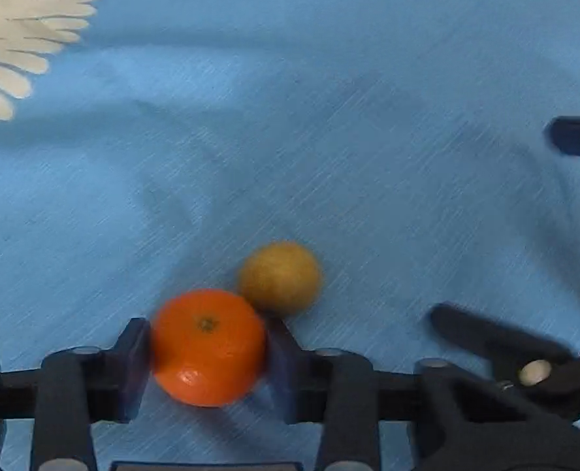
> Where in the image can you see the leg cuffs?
Not in the image
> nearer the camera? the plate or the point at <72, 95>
Can't see any plate
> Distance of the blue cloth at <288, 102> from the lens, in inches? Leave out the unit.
8.2
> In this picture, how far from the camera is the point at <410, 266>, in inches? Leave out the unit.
7.0
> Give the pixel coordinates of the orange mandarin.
<208, 346>
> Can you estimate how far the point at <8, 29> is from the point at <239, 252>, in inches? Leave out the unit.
7.2
